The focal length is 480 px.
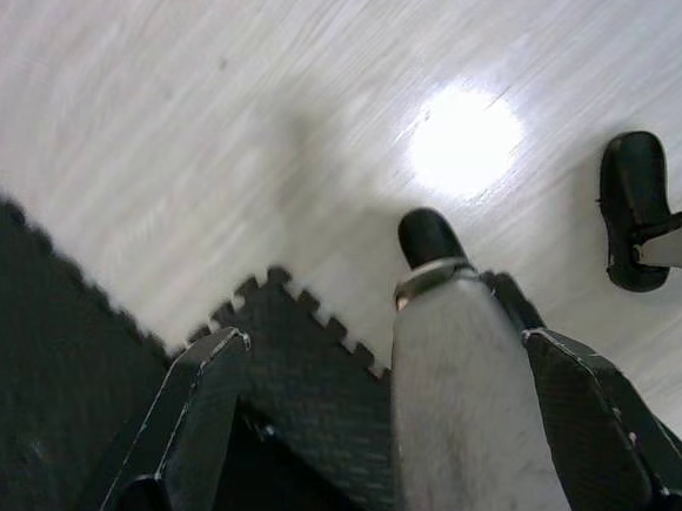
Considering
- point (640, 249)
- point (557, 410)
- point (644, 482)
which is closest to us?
point (644, 482)

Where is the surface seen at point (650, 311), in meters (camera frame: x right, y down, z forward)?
(0.382, 0.070, 0.578)

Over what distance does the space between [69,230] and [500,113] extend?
58.1cm

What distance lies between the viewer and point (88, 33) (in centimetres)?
60.0

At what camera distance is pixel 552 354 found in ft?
0.320

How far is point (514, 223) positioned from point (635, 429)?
540 millimetres

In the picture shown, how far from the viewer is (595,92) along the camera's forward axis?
54.1cm

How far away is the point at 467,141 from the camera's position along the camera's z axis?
569 mm

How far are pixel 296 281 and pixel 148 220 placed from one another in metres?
0.214

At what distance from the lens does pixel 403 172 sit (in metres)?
0.585

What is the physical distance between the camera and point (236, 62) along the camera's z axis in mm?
582

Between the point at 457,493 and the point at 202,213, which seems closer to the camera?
the point at 457,493

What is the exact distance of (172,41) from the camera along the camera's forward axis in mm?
587

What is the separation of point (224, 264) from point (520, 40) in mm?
450

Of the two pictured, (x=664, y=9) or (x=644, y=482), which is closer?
(x=644, y=482)

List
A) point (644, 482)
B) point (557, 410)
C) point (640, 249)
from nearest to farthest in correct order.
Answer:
point (644, 482)
point (557, 410)
point (640, 249)

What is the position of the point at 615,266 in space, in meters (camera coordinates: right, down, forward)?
(0.316, 0.012, 0.543)

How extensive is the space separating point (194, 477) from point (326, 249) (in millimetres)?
541

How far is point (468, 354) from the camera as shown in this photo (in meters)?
0.176

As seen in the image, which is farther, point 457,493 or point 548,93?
point 548,93

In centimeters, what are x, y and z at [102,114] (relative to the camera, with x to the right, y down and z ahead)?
(-30.4, -18.1, 62.1)

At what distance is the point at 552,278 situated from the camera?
58.4cm

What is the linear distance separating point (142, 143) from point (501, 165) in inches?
17.71
